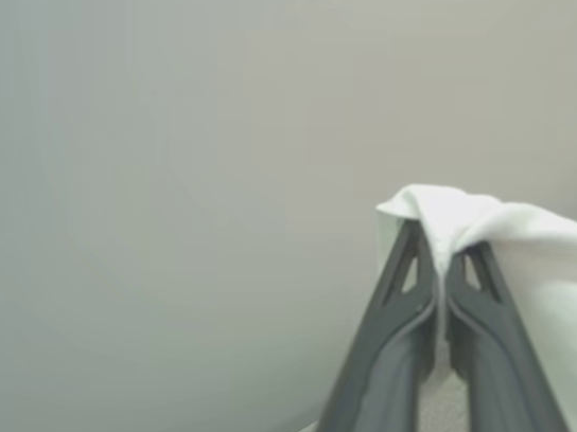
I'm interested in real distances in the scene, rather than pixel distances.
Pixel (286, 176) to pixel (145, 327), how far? 23.3 centimetres
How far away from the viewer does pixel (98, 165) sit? 55.5 centimetres
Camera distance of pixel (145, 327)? 64.1 centimetres
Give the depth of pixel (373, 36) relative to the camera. 55.8 centimetres
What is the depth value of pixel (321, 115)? 58.3 centimetres
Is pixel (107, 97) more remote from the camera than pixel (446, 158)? no
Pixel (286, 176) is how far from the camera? 60.3 centimetres
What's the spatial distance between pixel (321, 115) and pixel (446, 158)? 17.7 centimetres
